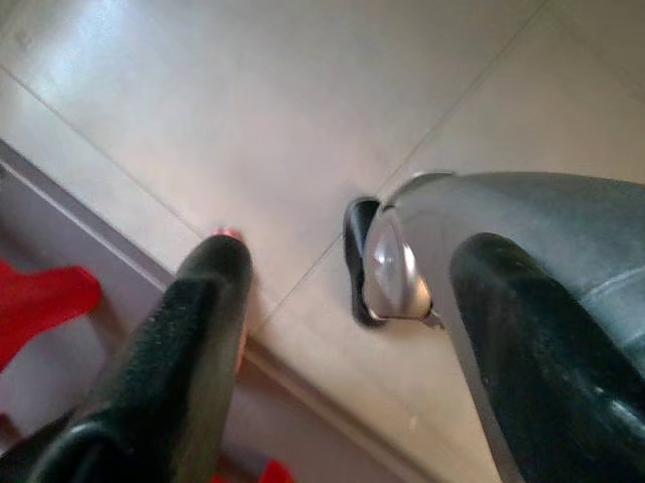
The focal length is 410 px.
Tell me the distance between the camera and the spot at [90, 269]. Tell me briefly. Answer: I'd estimate 607 mm.
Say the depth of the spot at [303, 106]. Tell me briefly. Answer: 570 mm or so.
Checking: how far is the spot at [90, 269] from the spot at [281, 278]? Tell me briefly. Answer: Straight line: 288 mm.
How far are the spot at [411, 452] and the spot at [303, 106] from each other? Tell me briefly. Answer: approx 565 mm
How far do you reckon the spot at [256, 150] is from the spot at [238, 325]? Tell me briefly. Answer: Estimated: 525 mm.
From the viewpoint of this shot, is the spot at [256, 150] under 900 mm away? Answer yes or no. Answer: yes
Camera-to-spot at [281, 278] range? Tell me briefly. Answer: The camera is 615 mm from the spot at [281, 278].
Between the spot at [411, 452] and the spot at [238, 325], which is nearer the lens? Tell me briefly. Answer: The spot at [238, 325] is nearer.
